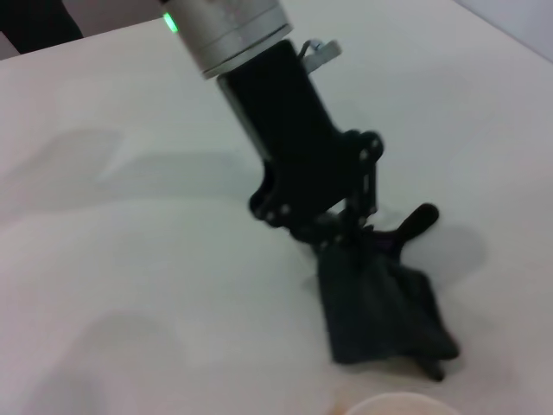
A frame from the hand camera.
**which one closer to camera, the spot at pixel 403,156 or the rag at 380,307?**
rag at 380,307

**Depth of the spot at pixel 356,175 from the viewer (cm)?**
30.6

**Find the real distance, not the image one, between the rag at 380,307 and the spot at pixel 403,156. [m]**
0.190

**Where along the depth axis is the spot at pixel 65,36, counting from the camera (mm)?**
1283

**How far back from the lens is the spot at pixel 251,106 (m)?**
0.276

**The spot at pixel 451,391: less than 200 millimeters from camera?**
No.

